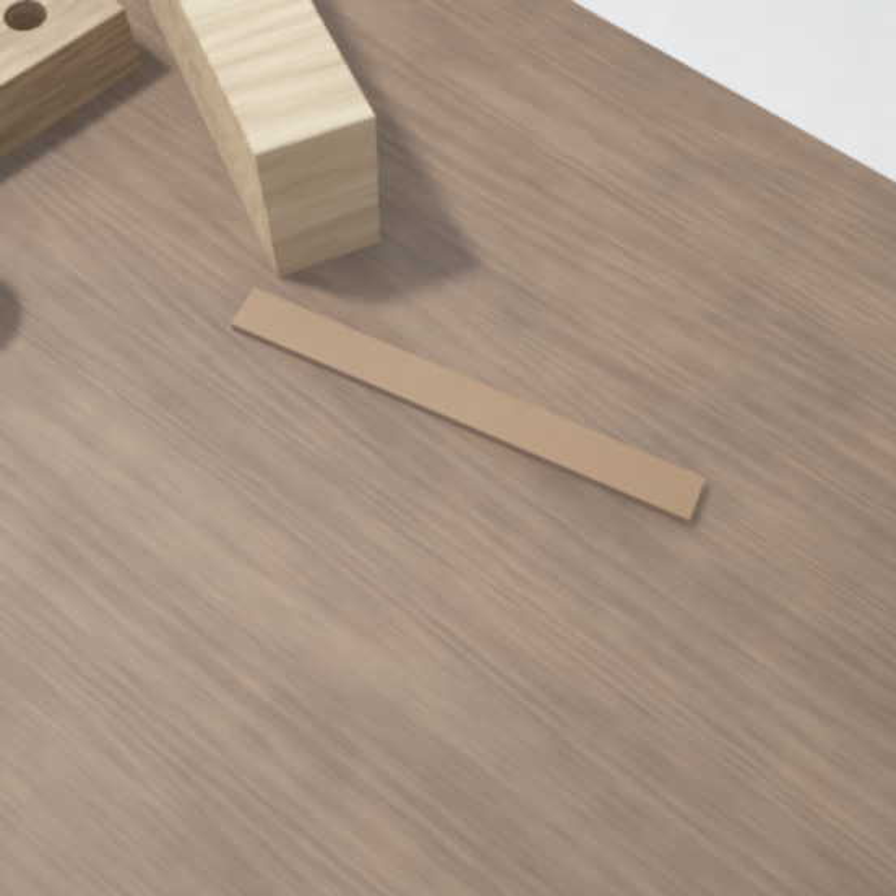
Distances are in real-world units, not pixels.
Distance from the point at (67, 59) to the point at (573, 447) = 28.7 cm
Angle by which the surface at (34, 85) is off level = 90°
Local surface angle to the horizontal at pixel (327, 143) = 90°
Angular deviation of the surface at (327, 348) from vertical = 90°
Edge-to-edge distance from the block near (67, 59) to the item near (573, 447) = 13.7 cm
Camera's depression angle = 65°
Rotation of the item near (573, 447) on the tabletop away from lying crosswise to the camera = 25°
